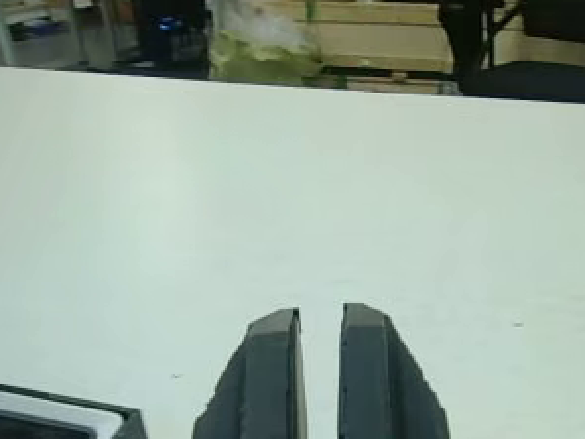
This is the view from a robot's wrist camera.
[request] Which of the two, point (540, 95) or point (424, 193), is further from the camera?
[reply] point (540, 95)
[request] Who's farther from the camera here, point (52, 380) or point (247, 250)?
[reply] point (247, 250)
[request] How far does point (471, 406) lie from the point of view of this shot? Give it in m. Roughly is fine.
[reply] 0.21 m
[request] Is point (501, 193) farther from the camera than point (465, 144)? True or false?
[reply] false
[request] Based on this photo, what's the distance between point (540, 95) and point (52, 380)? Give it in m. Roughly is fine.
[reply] 2.03 m
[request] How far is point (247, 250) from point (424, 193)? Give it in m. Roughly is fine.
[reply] 0.14 m
